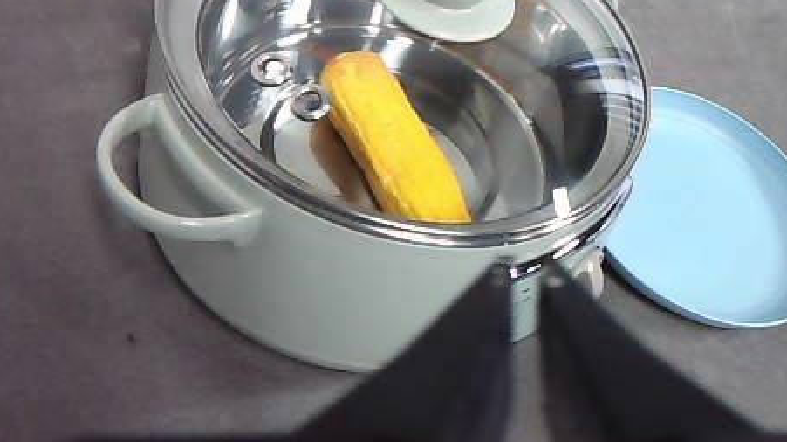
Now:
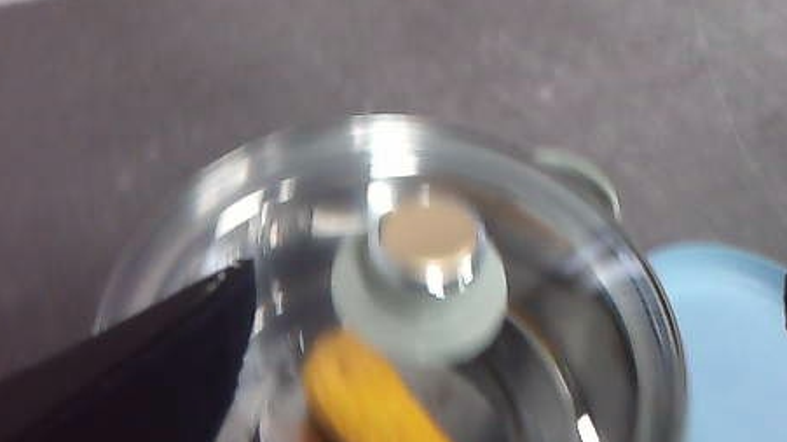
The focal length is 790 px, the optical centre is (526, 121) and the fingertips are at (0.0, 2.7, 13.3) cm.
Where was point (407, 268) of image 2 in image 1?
out of view
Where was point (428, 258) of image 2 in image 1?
out of view
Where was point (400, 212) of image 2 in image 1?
out of view
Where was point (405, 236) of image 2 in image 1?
out of view
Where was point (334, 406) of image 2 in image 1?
[347, 97]
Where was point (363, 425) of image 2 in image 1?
[369, 117]
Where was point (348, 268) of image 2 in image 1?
out of view
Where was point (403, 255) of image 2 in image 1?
out of view
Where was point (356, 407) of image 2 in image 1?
[366, 104]
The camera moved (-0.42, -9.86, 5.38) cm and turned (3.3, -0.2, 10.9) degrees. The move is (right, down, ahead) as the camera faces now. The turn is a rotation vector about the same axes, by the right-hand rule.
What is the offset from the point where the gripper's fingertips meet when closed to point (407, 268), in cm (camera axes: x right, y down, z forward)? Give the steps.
In image 1: out of view, so can't triangulate
Depth ≈ 29.4 cm
Right of the camera = (x - centre x) * depth / focal length = (407 - 526) * 29.4 / 790 = -4.4 cm
Down from the camera = (y - centre y) * depth / focal length = (268 - 121) * 29.4 / 790 = 5.5 cm
Offset = (right, down, depth) - fingertips = (-4.4, 5.5, 29.4) - (0.0, 2.7, 13.3) = (-4.4, 2.8, 16.1) cm
Between the fingers? no
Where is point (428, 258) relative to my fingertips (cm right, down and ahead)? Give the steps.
In image 1: out of view, so can't triangulate
Depth ≈ 29.9 cm
Right of the camera = (x - centre x) * depth / focal length = (428 - 526) * 29.9 / 790 = -3.7 cm
Down from the camera = (y - centre y) * depth / focal length = (258 - 121) * 29.9 / 790 = 5.2 cm
Offset = (right, down, depth) - fingertips = (-3.7, 5.2, 29.9) - (0.0, 2.7, 13.3) = (-3.7, 2.5, 16.6) cm
Between the fingers? no
